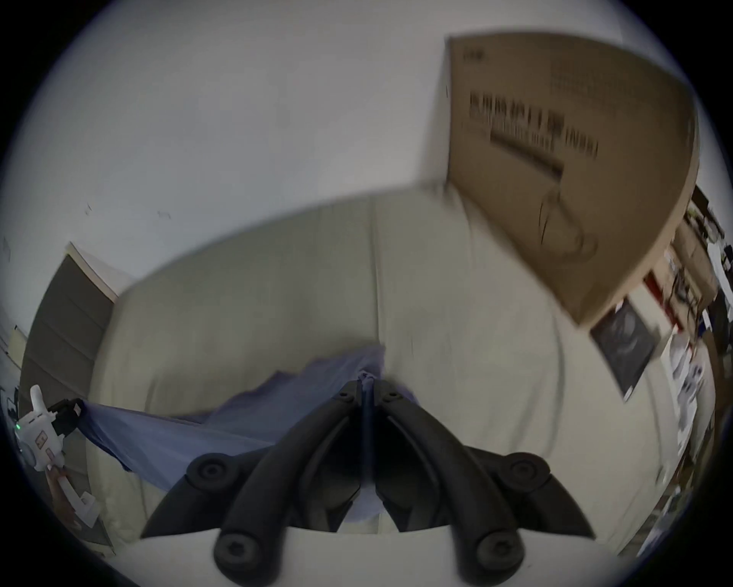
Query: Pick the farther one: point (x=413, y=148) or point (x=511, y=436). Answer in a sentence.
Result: Point (x=413, y=148) sits farther back.
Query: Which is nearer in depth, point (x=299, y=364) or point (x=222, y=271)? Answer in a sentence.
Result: Point (x=299, y=364) is closer.
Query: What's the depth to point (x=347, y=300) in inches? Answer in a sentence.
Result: I'd say 14.0 inches.
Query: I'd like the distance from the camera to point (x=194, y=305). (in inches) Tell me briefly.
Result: About 15.5 inches from the camera.
